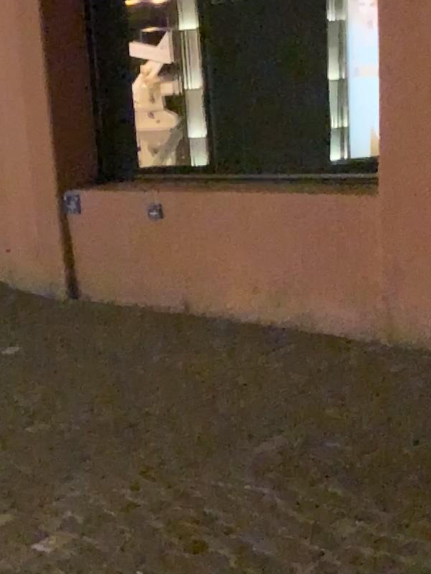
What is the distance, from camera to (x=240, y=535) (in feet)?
10.4

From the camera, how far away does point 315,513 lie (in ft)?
10.8

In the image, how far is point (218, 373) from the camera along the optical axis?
4.79 meters

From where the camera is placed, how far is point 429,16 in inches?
189

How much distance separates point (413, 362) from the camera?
4671 millimetres

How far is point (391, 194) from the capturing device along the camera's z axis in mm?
5035
